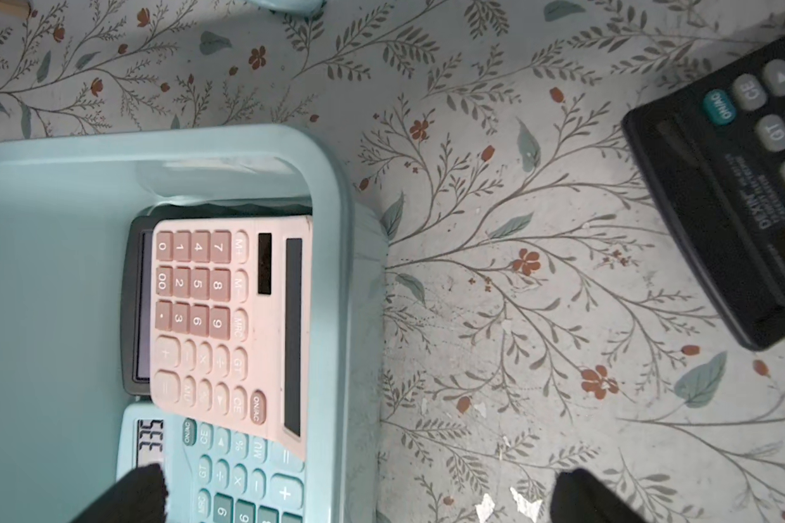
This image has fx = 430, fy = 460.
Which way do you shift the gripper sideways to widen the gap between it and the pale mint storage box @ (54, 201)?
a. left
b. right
b
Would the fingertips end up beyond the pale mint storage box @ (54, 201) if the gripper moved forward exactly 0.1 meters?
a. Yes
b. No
b
